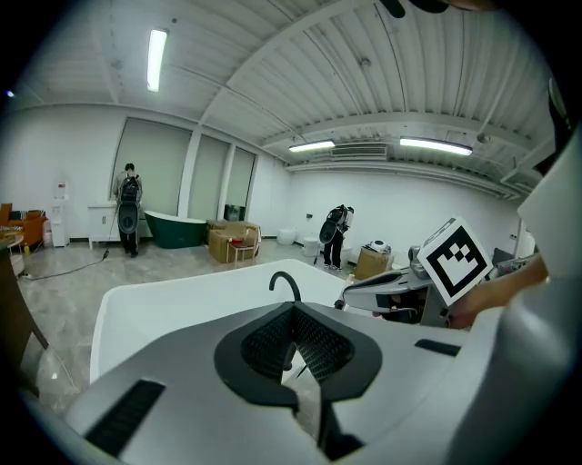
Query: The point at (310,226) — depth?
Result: 4.30 m
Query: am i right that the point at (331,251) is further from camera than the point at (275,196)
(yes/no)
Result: no
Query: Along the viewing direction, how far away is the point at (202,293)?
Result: 0.74 m
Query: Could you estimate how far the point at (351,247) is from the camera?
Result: 3.32 m
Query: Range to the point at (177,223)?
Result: 2.15 m
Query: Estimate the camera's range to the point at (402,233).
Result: 2.76 m
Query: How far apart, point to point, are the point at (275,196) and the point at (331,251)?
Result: 2.66 m
